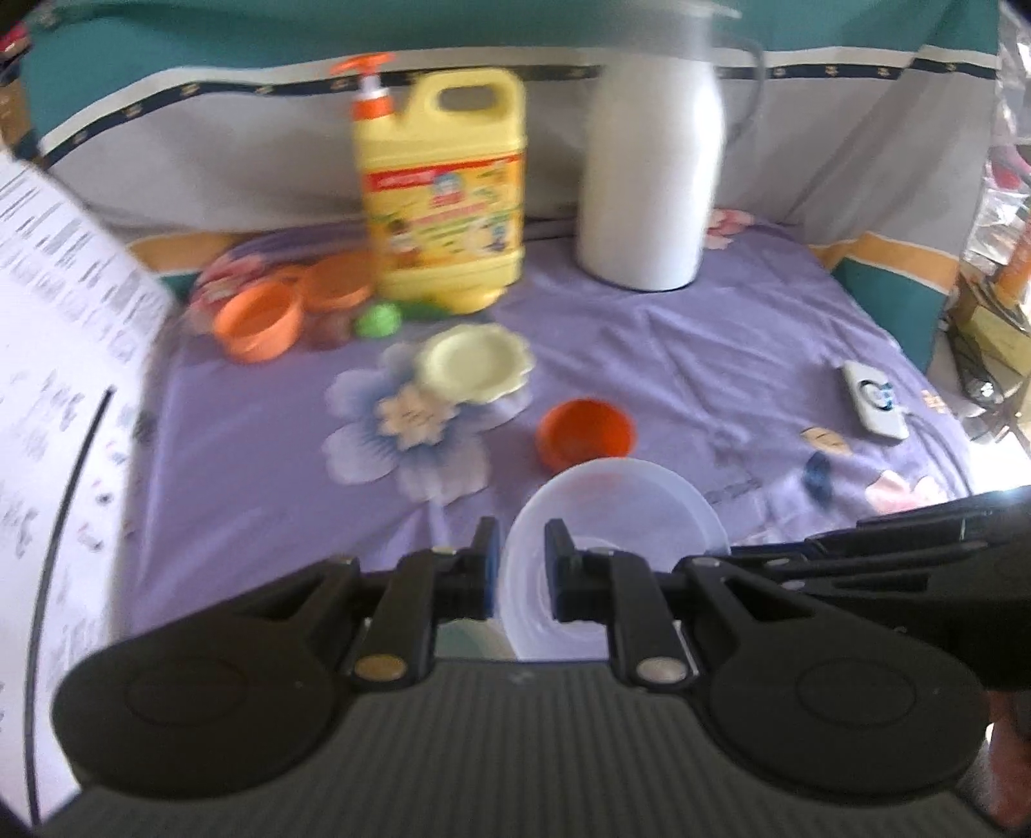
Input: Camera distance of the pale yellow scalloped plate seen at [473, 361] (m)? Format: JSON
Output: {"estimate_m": 0.422}
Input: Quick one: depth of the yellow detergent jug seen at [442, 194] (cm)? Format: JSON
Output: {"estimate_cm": 39.7}
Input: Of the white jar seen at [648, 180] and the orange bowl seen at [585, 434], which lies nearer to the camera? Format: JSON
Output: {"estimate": "orange bowl"}
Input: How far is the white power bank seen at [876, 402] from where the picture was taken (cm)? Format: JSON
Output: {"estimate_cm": 37.4}
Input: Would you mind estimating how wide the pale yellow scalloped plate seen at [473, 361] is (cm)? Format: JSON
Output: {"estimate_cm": 10.7}
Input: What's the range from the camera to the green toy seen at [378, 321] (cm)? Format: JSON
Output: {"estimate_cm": 43.1}
